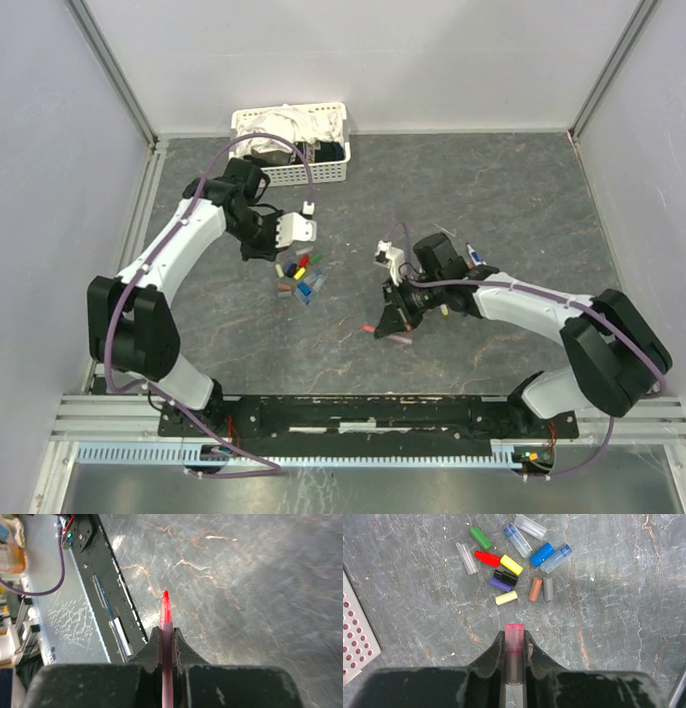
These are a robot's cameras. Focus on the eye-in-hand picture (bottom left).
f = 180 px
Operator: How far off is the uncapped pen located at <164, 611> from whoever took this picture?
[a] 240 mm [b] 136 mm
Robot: [b] 136 mm
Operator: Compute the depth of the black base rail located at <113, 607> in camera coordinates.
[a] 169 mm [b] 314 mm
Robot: [b] 314 mm
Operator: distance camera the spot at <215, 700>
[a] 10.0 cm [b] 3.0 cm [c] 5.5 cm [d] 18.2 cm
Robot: [b] 3.0 cm
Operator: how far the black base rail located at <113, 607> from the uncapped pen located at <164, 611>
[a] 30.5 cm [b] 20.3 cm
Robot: [b] 20.3 cm
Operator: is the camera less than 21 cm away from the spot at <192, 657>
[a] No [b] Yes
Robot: [b] Yes
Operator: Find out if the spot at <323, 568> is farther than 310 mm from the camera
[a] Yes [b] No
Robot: [b] No
